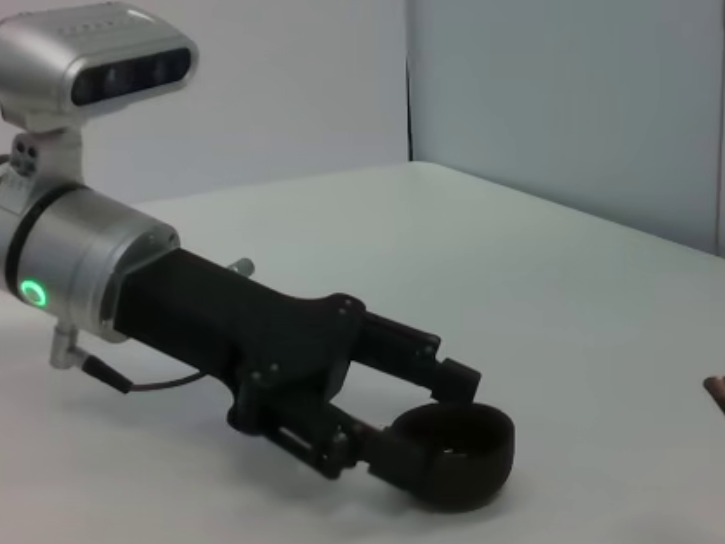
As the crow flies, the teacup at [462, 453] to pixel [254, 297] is 10.5 cm.
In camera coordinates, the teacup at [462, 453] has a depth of 42.4 cm.
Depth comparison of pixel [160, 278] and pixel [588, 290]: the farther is pixel [588, 290].
